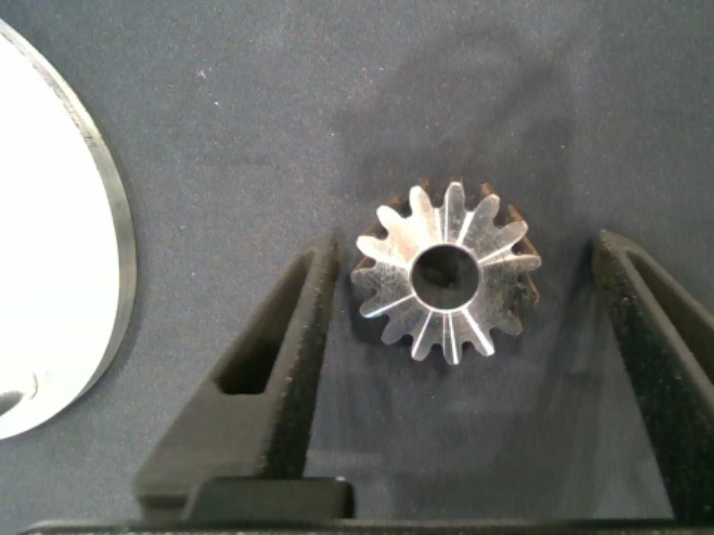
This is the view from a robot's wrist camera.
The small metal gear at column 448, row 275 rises 2.3 centimetres from the table.
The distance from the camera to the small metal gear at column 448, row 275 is 12.0 centimetres.
